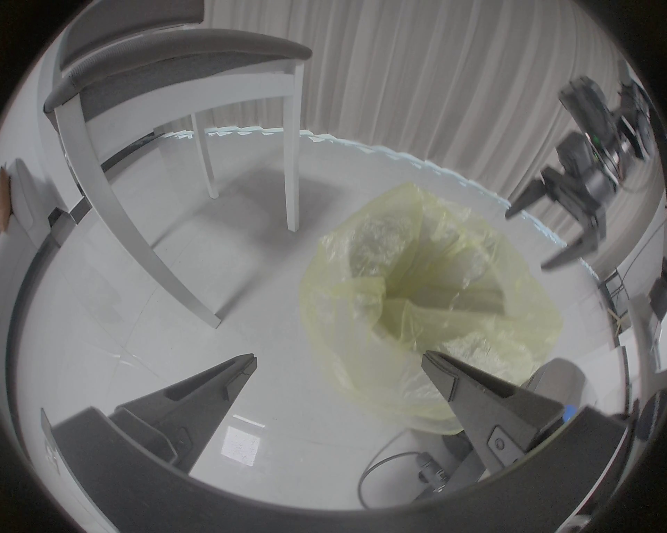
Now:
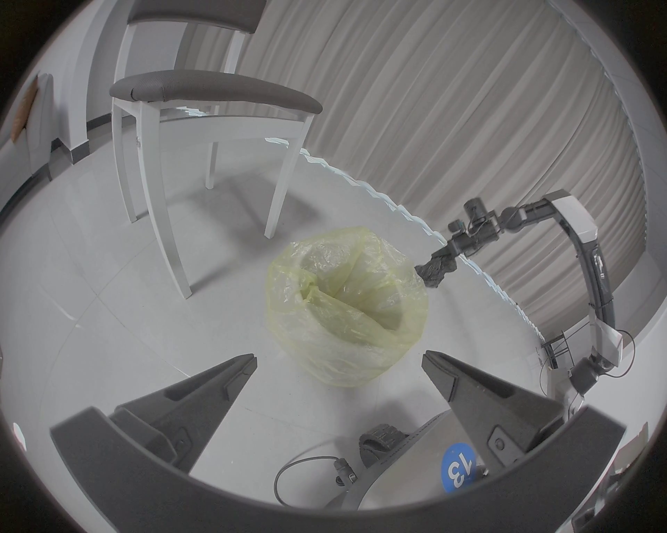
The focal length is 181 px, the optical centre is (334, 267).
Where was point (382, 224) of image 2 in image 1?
[414, 185]
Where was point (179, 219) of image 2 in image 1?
[189, 240]
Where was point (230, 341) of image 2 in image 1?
[278, 368]
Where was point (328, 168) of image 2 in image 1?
[337, 142]
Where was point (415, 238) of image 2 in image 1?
[455, 191]
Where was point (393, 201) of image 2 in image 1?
[418, 158]
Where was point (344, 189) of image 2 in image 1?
[361, 159]
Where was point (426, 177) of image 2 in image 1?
[445, 123]
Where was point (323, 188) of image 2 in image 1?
[339, 162]
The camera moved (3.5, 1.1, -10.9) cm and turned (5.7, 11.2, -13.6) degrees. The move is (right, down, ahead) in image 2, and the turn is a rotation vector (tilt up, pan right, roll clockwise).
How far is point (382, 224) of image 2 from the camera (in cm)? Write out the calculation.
Match in image 1: (414, 185)
Lens distortion: too large to triangulate
Depth by eye ≈ 110.1 cm
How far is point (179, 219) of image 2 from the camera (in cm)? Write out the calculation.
Match in image 1: (189, 240)
Lens distortion: too large to triangulate
Depth by eye ≈ 48.6 cm
